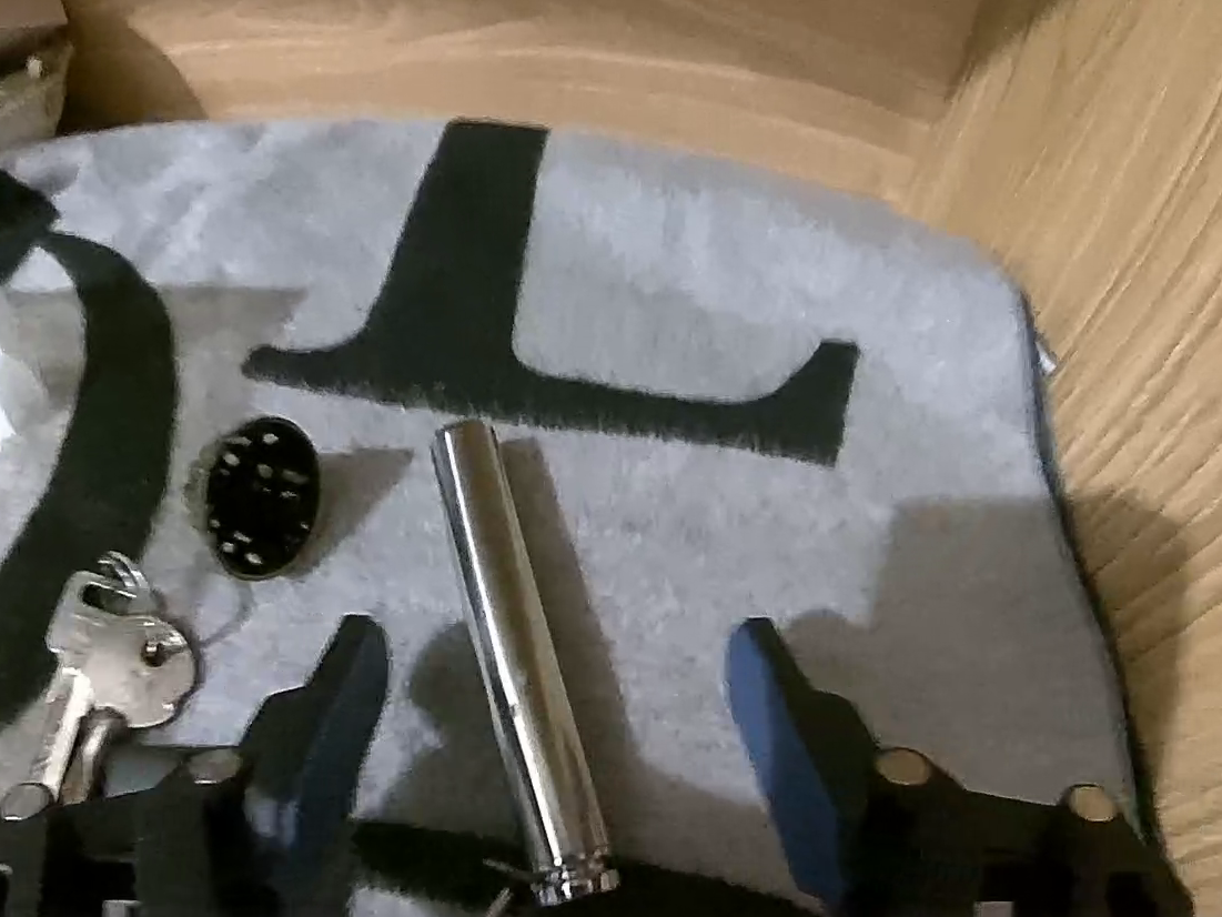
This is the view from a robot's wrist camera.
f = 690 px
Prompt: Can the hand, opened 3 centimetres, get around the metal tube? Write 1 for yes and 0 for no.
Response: 1

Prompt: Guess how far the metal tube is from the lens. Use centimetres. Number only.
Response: 12.6

